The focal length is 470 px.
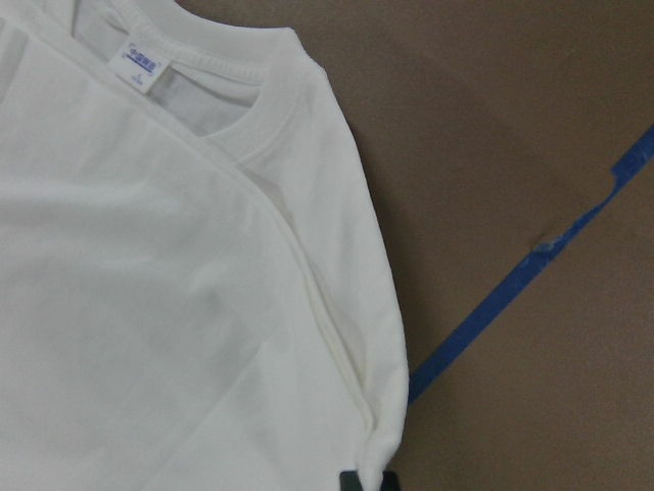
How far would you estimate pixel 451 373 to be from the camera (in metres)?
0.240

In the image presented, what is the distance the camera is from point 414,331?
245mm

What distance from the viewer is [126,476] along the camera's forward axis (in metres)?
0.275

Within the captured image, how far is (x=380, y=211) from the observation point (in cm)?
24.9

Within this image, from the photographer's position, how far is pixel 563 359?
9.01 inches

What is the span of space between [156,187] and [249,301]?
0.086 m

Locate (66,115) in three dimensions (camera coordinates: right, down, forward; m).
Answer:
(-0.158, -0.078, 0.285)

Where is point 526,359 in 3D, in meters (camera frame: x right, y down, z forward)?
(0.098, 0.057, 0.232)

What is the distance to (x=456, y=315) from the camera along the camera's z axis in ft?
0.790

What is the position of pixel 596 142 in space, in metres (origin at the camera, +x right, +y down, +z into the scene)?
(0.130, -0.049, 0.228)

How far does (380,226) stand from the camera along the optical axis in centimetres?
24.9

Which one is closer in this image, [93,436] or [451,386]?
[451,386]

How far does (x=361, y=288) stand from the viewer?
210 millimetres

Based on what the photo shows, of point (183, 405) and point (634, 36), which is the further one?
point (183, 405)

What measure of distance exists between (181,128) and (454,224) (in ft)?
0.525

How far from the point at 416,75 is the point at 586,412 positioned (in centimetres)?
18.7

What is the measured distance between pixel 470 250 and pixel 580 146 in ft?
0.237

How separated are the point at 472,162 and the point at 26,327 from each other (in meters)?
0.280

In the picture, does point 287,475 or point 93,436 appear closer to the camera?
point 287,475

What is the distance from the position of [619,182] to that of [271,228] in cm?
17.2

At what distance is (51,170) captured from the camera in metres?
0.287
